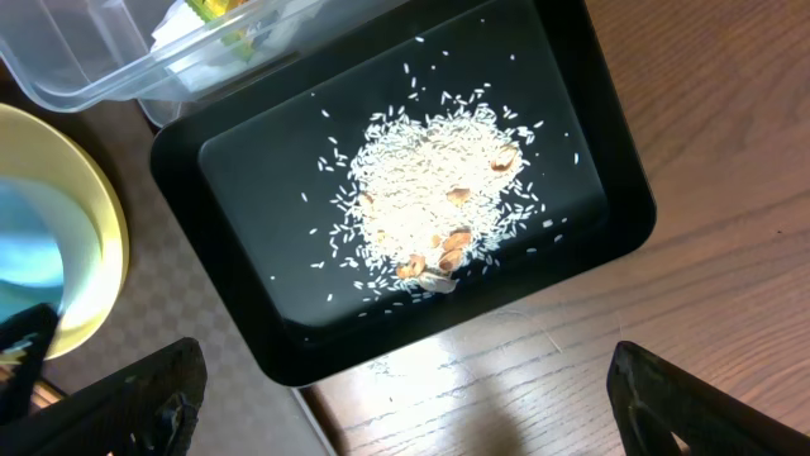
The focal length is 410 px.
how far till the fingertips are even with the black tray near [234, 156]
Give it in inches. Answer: 8.1 in from the fingertips.
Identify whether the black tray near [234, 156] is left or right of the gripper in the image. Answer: Left, judging by the image.
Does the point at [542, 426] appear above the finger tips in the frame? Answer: No.
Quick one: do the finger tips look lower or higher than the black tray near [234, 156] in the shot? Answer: The finger tips are lower in the shot.
